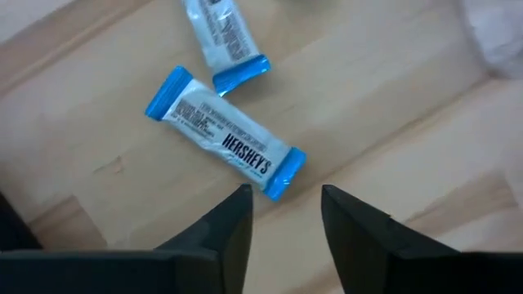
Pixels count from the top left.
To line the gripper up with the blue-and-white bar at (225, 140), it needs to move 3.2 cm left.
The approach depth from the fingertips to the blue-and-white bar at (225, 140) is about 5.2 cm.
